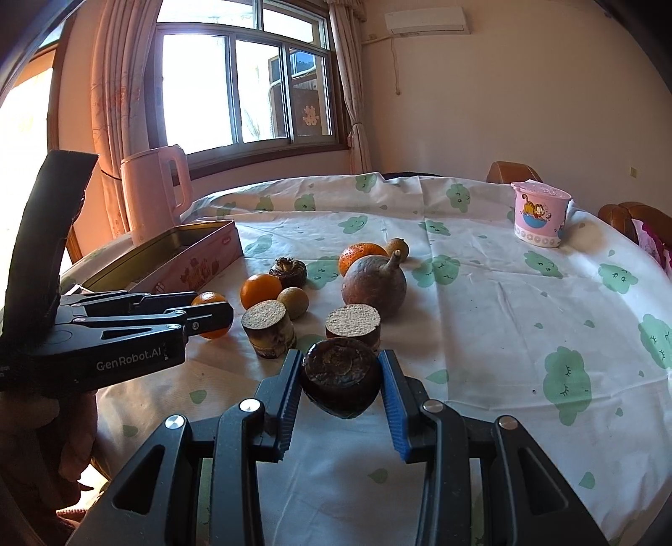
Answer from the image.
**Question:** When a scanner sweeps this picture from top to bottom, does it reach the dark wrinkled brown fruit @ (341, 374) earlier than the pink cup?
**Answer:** no

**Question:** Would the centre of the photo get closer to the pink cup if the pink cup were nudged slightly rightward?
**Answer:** no

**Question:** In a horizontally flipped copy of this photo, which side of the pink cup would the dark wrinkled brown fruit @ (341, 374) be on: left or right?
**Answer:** right

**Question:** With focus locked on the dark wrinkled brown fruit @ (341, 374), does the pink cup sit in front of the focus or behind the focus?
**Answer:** behind the focus

